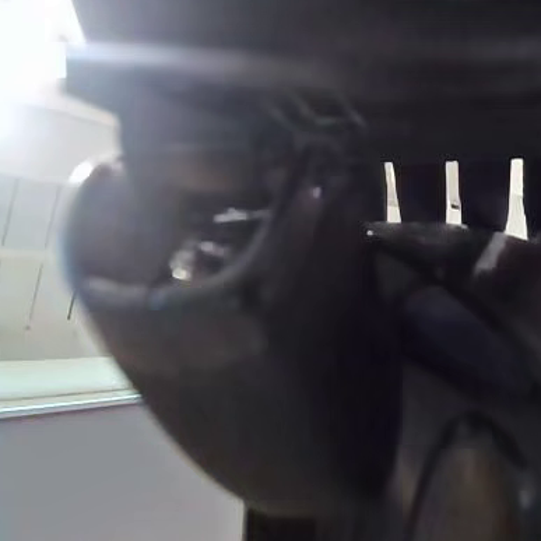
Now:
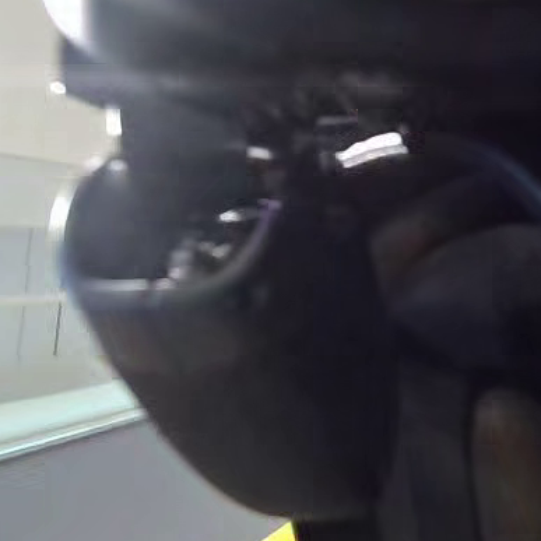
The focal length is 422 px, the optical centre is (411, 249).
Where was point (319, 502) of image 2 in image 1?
on the gripper
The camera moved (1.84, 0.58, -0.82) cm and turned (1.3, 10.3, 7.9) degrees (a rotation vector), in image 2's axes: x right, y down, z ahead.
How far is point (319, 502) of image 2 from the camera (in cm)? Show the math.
In image 1: it moves with the camera, so can't triangulate
Depth: about 6.3 cm
